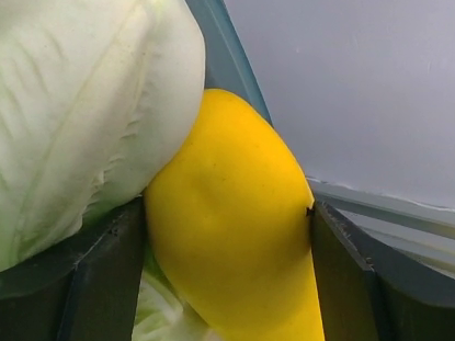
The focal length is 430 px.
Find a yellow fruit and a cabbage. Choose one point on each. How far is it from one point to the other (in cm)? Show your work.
Yellow fruit: pixel (228, 222), depth ~ 13.4 cm
Cabbage: pixel (162, 340), depth ~ 14.4 cm
Difference in the image plane ~ 4.7 cm
Depth difference = 14.4 - 13.4 = 1.0 cm
Distance = sqrt(difference in the image plane**2 + depth difference**2) = sqrt(4.7**2 + 1.0**2) = 4.8 cm
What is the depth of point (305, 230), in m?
0.14
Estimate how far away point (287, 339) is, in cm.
14.4
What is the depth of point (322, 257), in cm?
13.4
